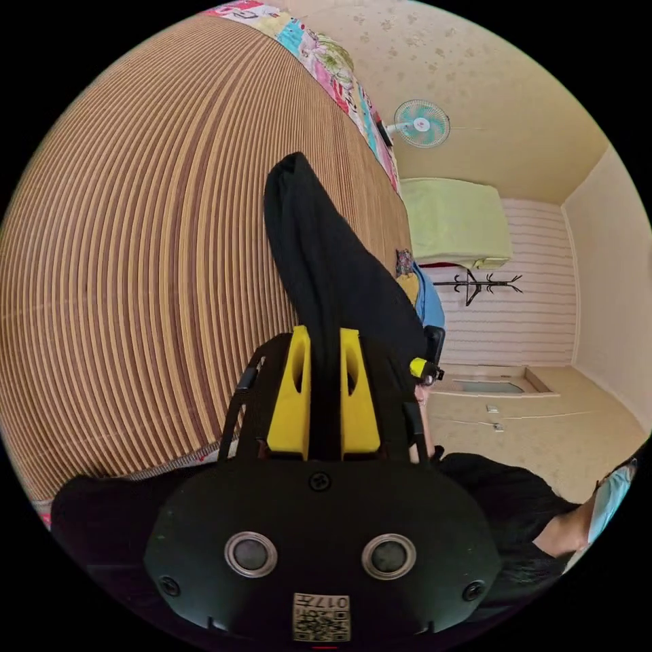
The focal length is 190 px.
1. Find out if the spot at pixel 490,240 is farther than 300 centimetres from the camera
Nope
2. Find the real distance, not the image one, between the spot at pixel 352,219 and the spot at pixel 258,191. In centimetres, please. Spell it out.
Twenty-six centimetres
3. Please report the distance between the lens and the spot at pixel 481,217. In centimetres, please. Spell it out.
One hundred thirty-seven centimetres
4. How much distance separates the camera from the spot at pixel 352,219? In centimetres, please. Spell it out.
Thirty-seven centimetres
